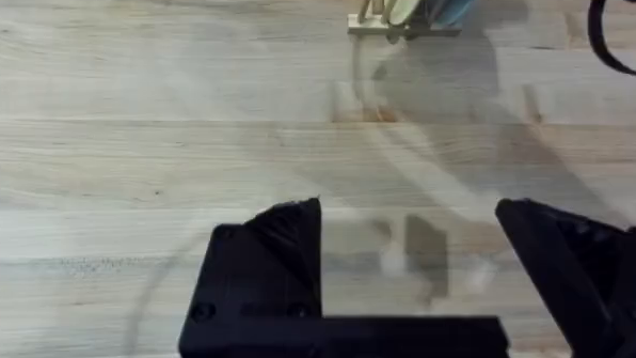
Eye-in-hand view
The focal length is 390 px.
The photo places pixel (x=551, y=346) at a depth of 39.3 cm.
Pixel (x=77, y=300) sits 37.3 cm from the camera.
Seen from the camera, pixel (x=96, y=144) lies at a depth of 39.7 cm.
